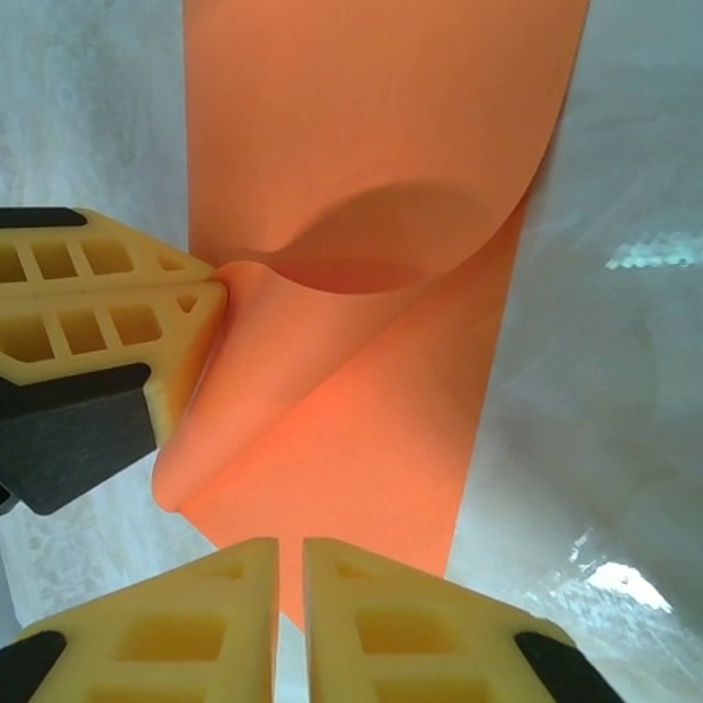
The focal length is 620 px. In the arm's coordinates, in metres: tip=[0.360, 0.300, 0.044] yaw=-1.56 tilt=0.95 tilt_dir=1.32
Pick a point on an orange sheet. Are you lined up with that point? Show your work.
Orange sheet: at (377, 90)
Going straight down, the gripper lands at: (442, 498)
Gap right in the picture ≈ -0.016 m
Gap up in the picture ≈ 0.072 m
Picture right, in the arm's axes = (cos(yaw), sin(yaw)) = (cos(-1.56), sin(-1.56)) = (0.011, -1.000)
Picture up, in the arm's axes = (-sin(yaw), cos(yaw)) = (1.000, 0.011)
Move = gap right * picture right + gap up * picture up = -0.016 * (0.011, -1.000) + 0.072 * (1.000, 0.011) = (0.072, 0.017) m
Goal = tip + move = (0.360, 0.300) + (0.072, 0.017) = (0.432, 0.317) m
Distance to move = sqrt(0.072^2 + 0.017^2) = 0.074 m
Lined up (within 0.02 m)? 0.074 >= 0.02, so no
